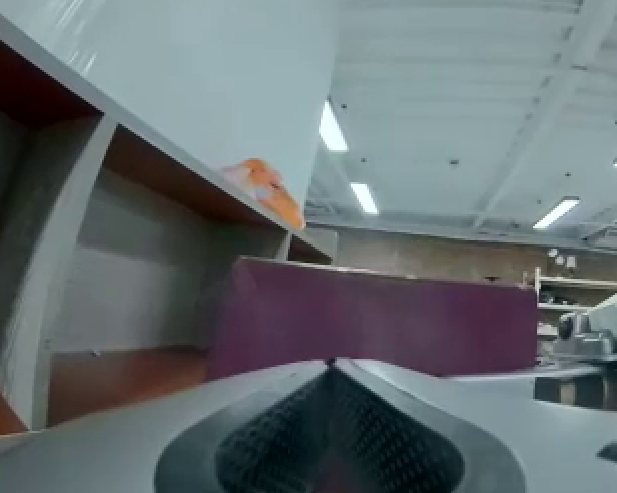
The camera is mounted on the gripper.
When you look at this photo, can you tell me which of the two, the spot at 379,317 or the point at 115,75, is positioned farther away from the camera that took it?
Of the spot at 379,317 and the point at 115,75, the more remote from the camera is the point at 115,75.

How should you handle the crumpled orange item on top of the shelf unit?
Pinch it gently from above and lift it slowly, since it looks soft and loose.

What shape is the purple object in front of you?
It looks like a long rectangle.

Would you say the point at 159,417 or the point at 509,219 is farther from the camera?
Between the point at 159,417 and the point at 509,219, the one lying at greater depth is the point at 509,219.

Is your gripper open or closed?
It looks closed.

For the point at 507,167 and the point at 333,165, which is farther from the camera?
Seen from the camera, of the point at 507,167 and the point at 333,165 the further one is the point at 333,165.

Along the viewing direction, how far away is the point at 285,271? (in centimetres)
By my estimate, the point at 285,271 is 20.8 cm from the camera.

